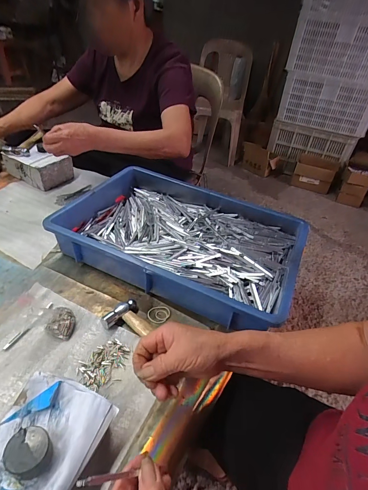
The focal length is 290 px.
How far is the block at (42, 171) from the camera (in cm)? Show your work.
Edges: (1, 154), (74, 177)
Physical size ~ 20.2 cm
Apparent size = sqrt((74 - 1)**2 + (177 - 154)**2) = 77 px
Distance from the camera = focal length * physical size / apparent size = 290 * 20.2 / 77 = 76.1 cm
